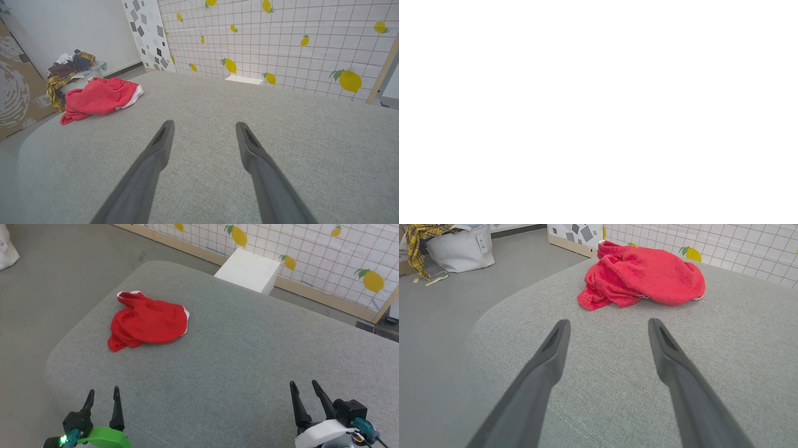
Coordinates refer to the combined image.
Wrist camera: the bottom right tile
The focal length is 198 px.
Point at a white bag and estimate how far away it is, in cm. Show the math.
Pixel: (459, 251)
Endpoints: (457, 232), (465, 272)
Size in the image = √((465 − 457)² + (272 − 232)²) = 41 px
Actual size ≈ 20.6 cm
Distance = focal length × actual size ÷ size in the image = 198 × 20.6 ÷ 41 = 99.5 cm
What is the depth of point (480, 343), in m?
0.27
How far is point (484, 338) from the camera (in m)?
0.28
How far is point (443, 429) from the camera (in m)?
0.49
